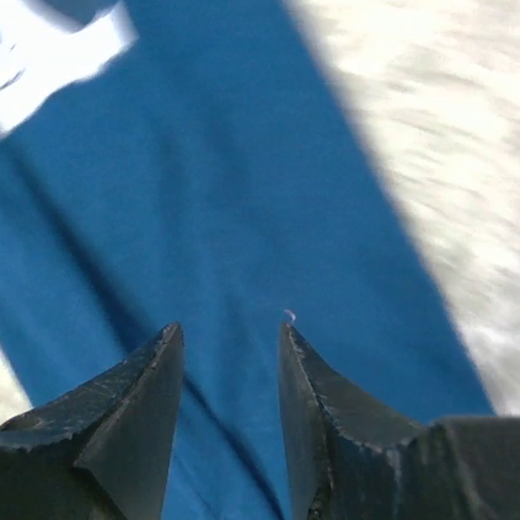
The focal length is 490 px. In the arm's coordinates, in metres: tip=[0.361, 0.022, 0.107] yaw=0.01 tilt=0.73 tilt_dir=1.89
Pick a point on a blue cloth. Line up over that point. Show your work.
Blue cloth: at (193, 186)
Going straight down, the gripper lands at: (288, 279)
Error right in the image ≈ -0.048 m
Error up in the image ≈ 0.045 m
Image right, in the arm's axes = (cos(yaw), sin(yaw)) = (cos(0.01), sin(0.01)) = (1.000, 0.010)
Image up, in the arm's axes = (-sin(yaw), cos(yaw)) = (-0.010, 1.000)
Move = error right · image right + error up · image up = -0.048 · (1.000, 0.010) + 0.045 · (-0.010, 1.000) = (-0.048, 0.045) m
New position = tip + move = (0.361, 0.022) + (-0.048, 0.045) = (0.313, 0.067) m
Distance to move = √((-0.048)² + 0.045²) = 0.066 m
Lined up already (within 0.02 m)? 0.066 ≥ 0.02, so no
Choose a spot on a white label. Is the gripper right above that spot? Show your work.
White label: at (16, 51)
Going straight down, the gripper lands at: (288, 279)
Error right in the image ≈ -0.146 m
Error up in the image ≈ 0.116 m
Image right, in the arm's axes = (cos(yaw), sin(yaw)) = (cos(0.01), sin(0.01)) = (1.000, 0.010)
Image up, in the arm's axes = (-sin(yaw), cos(yaw)) = (-0.010, 1.000)
Move = error right · image right + error up · image up = -0.146 · (1.000, 0.010) + 0.116 · (-0.010, 1.000) = (-0.147, 0.115) m
New position = tip + move = (0.361, 0.022) + (-0.147, 0.115) = (0.214, 0.137) m
Distance to move = √((-0.147)² + 0.115²) = 0.187 m
Lined up (within 0.02 m)? 0.187 ≥ 0.02, so no
